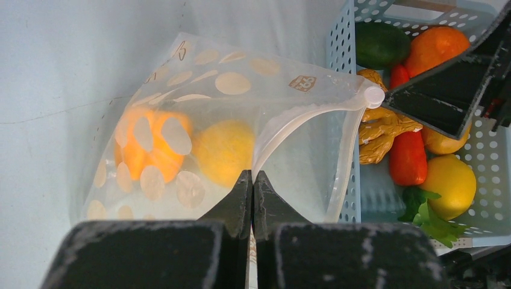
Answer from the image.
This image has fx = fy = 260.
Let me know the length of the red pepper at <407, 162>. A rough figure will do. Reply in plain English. My estimate is 3 inches.
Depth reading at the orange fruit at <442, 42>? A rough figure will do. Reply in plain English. About 13 inches from the camera.
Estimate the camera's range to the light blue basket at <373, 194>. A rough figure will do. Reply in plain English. 14 inches, roughly.
